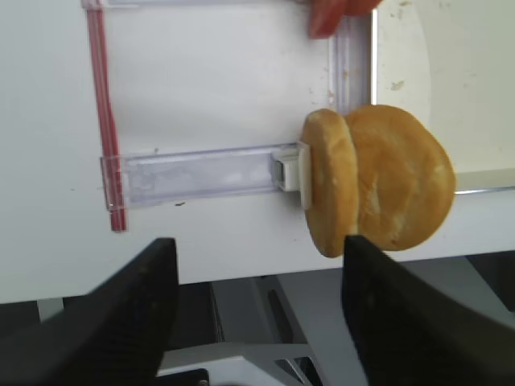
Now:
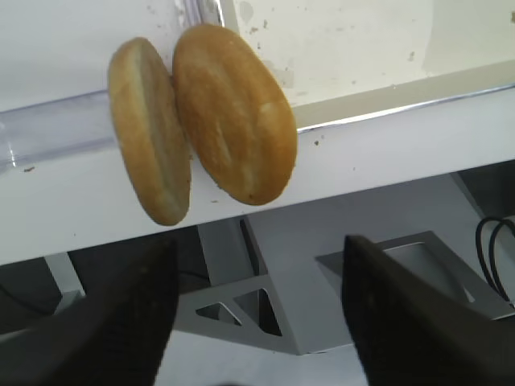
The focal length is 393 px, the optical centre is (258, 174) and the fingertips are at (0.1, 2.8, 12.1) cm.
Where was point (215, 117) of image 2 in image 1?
[374, 174]
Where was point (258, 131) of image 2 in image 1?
[427, 186]
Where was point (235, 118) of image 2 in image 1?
[401, 175]
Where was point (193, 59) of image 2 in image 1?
[367, 129]
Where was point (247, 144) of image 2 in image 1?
[408, 197]
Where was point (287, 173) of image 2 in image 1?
[439, 223]
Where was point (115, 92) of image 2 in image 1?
[333, 143]
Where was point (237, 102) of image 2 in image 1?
[409, 163]
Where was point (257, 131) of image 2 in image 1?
[426, 186]
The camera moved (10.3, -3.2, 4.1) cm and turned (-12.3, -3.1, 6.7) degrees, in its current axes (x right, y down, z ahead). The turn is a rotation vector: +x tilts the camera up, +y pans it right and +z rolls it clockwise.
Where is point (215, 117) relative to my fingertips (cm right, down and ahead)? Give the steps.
Same point in image 1: (374, 174)
Lens distortion: small
Without the rotation = (374, 174) rotated by (12.3, 3.1, -6.7) degrees = (395, 72)
Parallax in x = 395 - 215 = 180 px
Pixels from centre = 395 - 258 = 137 px
Depth = (focal length · move right - pixels from centre · move ahead) / parallax = (393 · 10.3 - 137 · 4.1) / 180 = (4047.9 - 561.7) / 180 = 3486.2 / 180 = 19.4 cm
Right of the camera = (x - centre x) · depth / focal length = (215 - 258) · 19.4 / 393 = -2.1 cm
Down from the camera = (y - centre y) · depth / focal length = (117 - 174) · 19.4 / 393 = -2.8 cm
From the fingertips = (right, down, depth) - fingertips = (-2.1, -2.8, 19.4) - (0.1, 2.8, 12.1) = (-2.2, -5.6, 7.3) cm
Is that point where the fingertips would close? no
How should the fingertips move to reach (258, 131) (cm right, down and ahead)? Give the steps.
Same point in image 1: (427, 186)
Lens distortion: small
Without the rotation = (427, 186) rotated by (12.3, 3.1, -6.7) degrees = (452, 78)
Parallax in x = 452 - 258 = 194 px
Pixels from centre = 452 - 258 = 194 px
Depth = (focal length · move right - pixels from centre · move ahead) / parallax = (393 · 10.3 - 194 · 4.1) / 194 = (4047.9 - 795.4) / 194 = 3252.5 / 194 = 16.8 cm
Right of the camera = (x - centre x) · depth / focal length = (258 - 258) · 16.8 / 393 = 0.0 cm
Down from the camera = (y - centre y) · depth / focal length = (131 - 174) · 16.8 / 393 = -1.8 cm
From the fingertips = (right, down, depth) - fingertips = (0.0, -1.8, 16.8) - (0.1, 2.8, 12.1) = (-0.1, -4.6, 4.7) cm
Is that point where the fingertips would close? no
